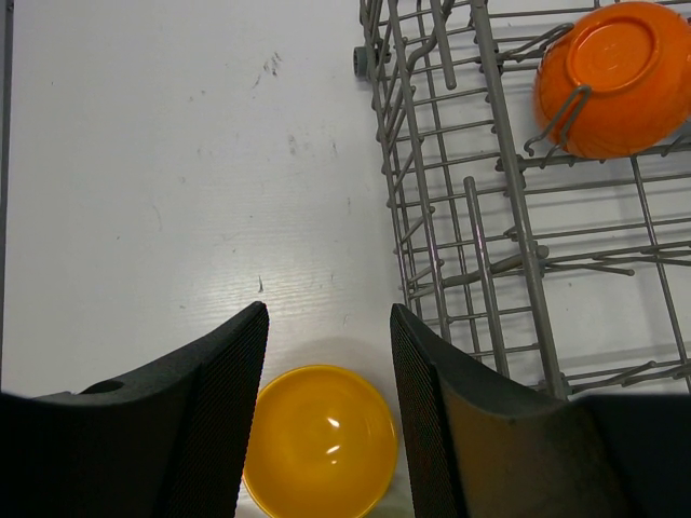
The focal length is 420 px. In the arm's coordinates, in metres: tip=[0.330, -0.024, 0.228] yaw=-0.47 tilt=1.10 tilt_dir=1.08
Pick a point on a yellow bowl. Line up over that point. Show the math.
Yellow bowl: pixel (322, 450)
Going straight down, the gripper lands at: (325, 336)
Gap right in the image ≈ 0.000 m
Gap up in the image ≈ -0.088 m
Image right, in the arm's axes = (cos(yaw), sin(yaw)) = (cos(-0.47), sin(-0.47)) = (0.892, -0.453)
Image up, in the arm's axes = (-sin(yaw), cos(yaw)) = (0.453, 0.892)
Move = gap right × image right + gap up × image up = 0.000 × (0.892, -0.453) + (-0.088) × (0.453, 0.892) = (-0.040, -0.078) m
Goal = tip + move = (0.330, -0.024) + (-0.040, -0.078) = (0.290, -0.102) m
Distance to move = √((-0.040)² + (-0.078)²) = 0.088 m
Lined up before the move (within 0.02 m)? 0.088 ≥ 0.02, so no
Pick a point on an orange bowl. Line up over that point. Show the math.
Orange bowl: pixel (627, 49)
Going straight down, the gripper lands at: (325, 336)
Gap right in the image ≈ 0.199 m
Gap up in the image ≈ 0.189 m
Image right, in the arm's axes = (cos(yaw), sin(yaw)) = (cos(-0.47), sin(-0.47)) = (0.892, -0.453)
Image up, in the arm's axes = (-sin(yaw), cos(yaw)) = (0.453, 0.892)
Move = gap right × image right + gap up × image up = 0.199 × (0.892, -0.453) + 0.189 × (0.453, 0.892) = (0.263, 0.078) m
Goal = tip + move = (0.330, -0.024) + (0.263, 0.078) = (0.593, 0.054) m
Distance to move = √(0.263² + 0.078²) = 0.274 m
Lined up before the move (within 0.02 m)? 0.274 ≥ 0.02, so no
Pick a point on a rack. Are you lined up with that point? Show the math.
Rack: pixel (519, 232)
Going straight down, the gripper lands at: (325, 336)
Gap right in the image ≈ 0.065 m
Gap up in the image ≈ 0.026 m
Image right, in the arm's axes = (cos(yaw), sin(yaw)) = (cos(-0.47), sin(-0.47)) = (0.892, -0.453)
Image up, in the arm's axes = (-sin(yaw), cos(yaw)) = (0.453, 0.892)
Move = gap right × image right + gap up × image up = 0.065 × (0.892, -0.453) + 0.026 × (0.453, 0.892) = (0.070, -0.006) m
Goal = tip + move = (0.330, -0.024) + (0.070, -0.006) = (0.400, -0.030) m
Distance to move = √(0.070² + (-0.006)²) = 0.070 m
Lined up (within 0.02 m)? 0.070 ≥ 0.02, so no
